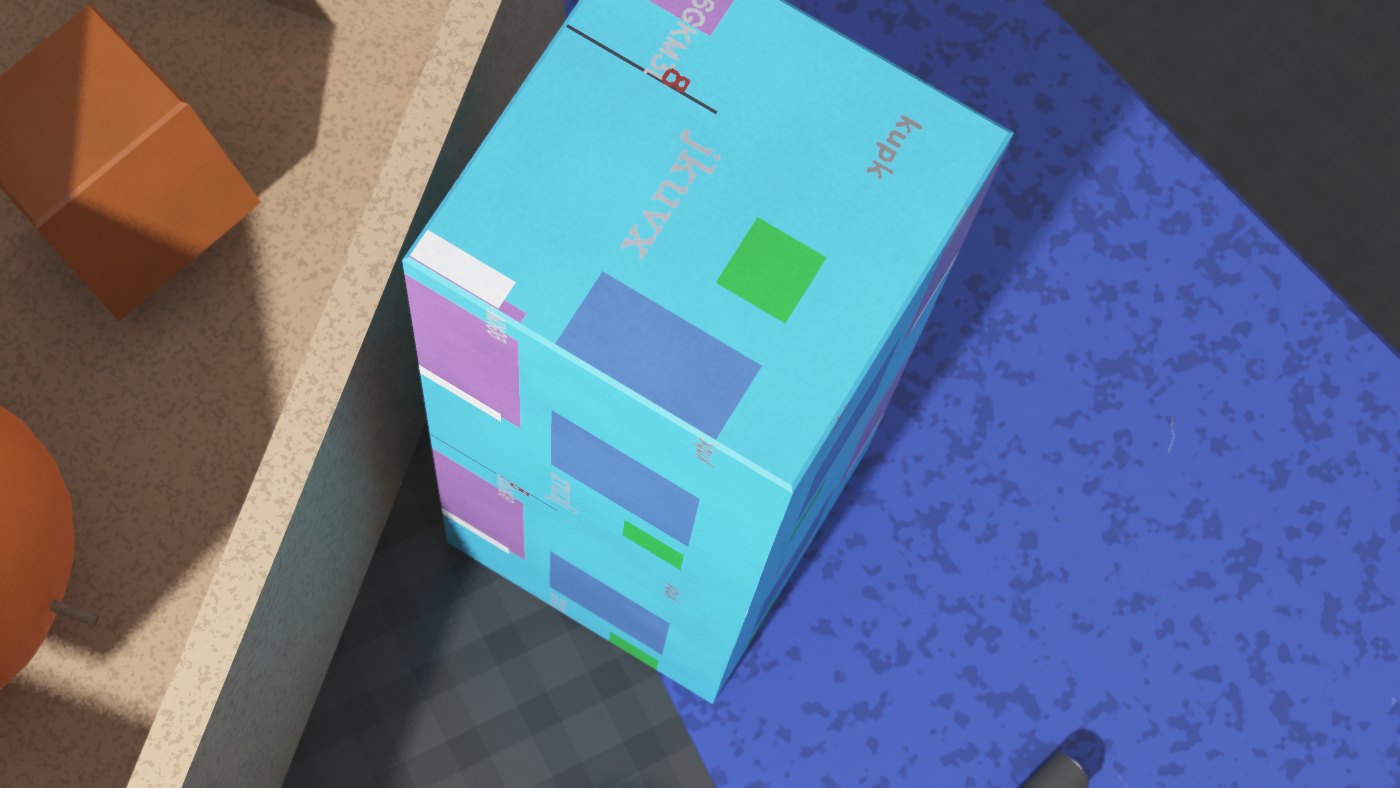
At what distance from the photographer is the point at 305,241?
621 millimetres

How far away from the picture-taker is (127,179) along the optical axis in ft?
1.864

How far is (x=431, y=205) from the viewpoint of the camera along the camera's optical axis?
516 millimetres

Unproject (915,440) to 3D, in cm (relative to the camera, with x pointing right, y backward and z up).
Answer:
(5.1, -61.9, -1.1)

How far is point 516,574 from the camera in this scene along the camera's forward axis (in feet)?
1.942

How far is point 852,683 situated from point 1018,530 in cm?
5.4

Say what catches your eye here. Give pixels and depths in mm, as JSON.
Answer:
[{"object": "box", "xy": [682, 310], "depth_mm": 412}]

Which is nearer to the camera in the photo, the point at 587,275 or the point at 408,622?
the point at 587,275

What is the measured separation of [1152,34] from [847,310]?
120.8 centimetres

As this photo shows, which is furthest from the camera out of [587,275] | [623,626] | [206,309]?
[206,309]

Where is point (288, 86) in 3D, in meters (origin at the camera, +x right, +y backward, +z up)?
(-0.100, -0.632, 0.075)

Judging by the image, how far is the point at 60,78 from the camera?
0.578m

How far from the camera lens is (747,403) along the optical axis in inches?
16.07

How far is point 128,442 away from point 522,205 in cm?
22.0

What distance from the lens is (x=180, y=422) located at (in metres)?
0.607

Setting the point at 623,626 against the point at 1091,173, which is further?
the point at 1091,173

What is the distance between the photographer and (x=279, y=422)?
1.600 ft

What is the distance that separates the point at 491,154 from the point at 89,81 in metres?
0.190
